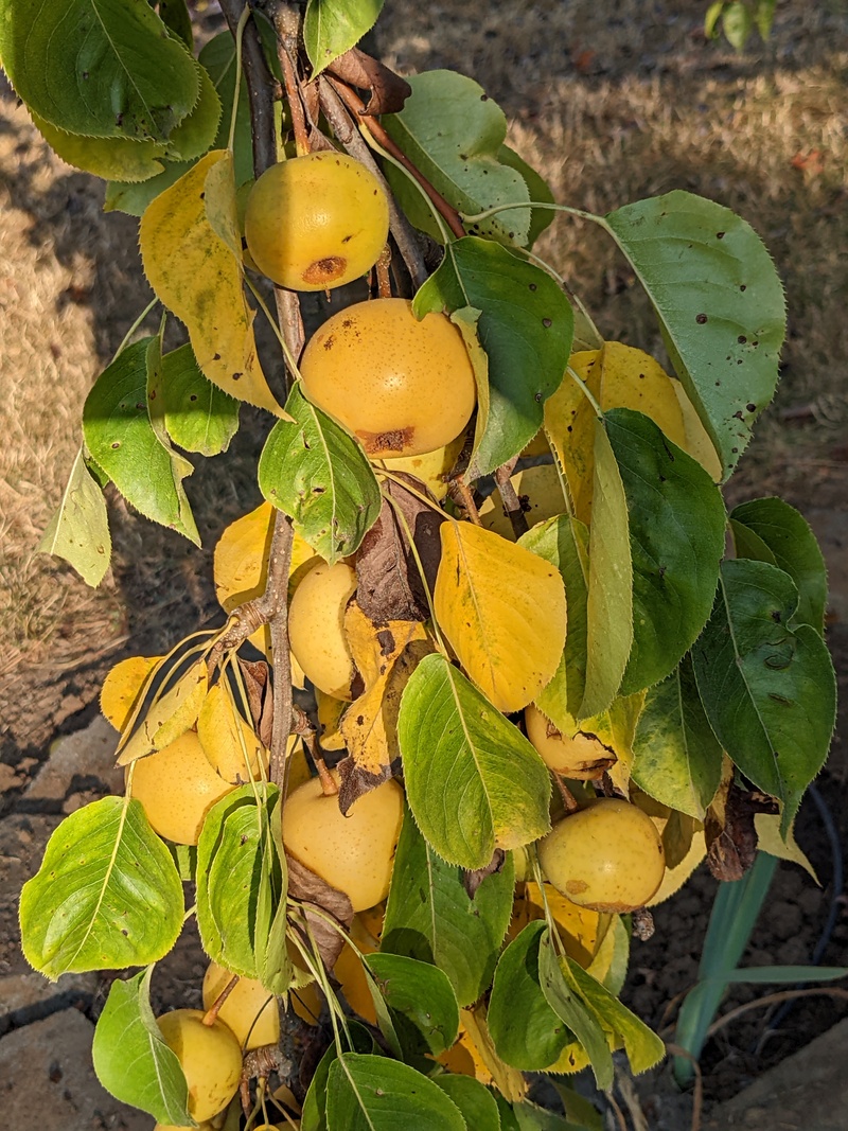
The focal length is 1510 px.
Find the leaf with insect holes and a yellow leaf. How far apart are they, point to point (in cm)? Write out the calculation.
Leaf with insect holes: at (709, 306), depth ≈ 62.9 cm
Yellow leaf: at (207, 276), depth ≈ 57.4 cm
Gap across the image ≈ 20.1 cm
Depth gap = 62.9 − 57.4 = 5.5 cm
Distance = √(gap across the image² + depth gap²) = √(20.1² + 5.5²) = 20.8 cm
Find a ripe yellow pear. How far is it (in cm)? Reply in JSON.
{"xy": [391, 375], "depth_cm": 58.3}
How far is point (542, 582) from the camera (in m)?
0.602
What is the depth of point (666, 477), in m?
0.612
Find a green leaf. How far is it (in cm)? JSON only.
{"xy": [607, 584], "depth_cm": 58.6}
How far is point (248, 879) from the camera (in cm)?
64.4
